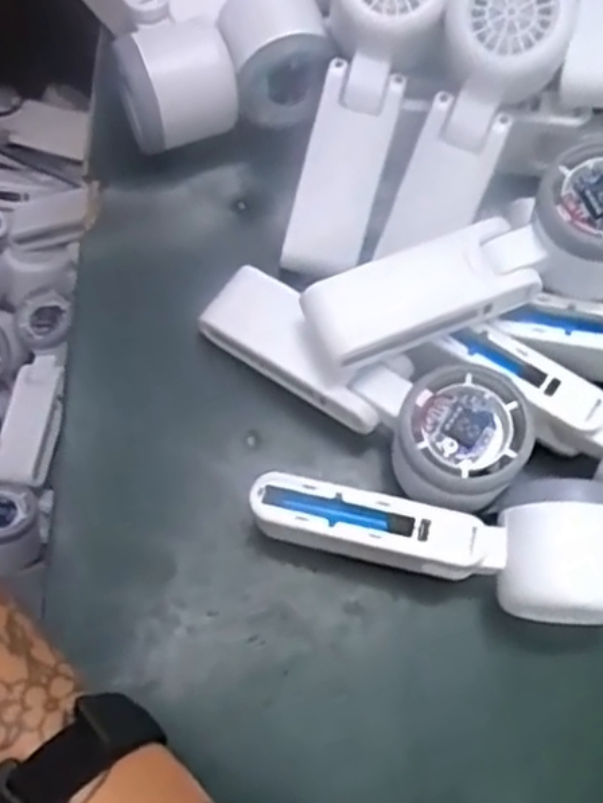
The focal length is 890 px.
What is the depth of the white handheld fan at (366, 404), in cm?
41.7
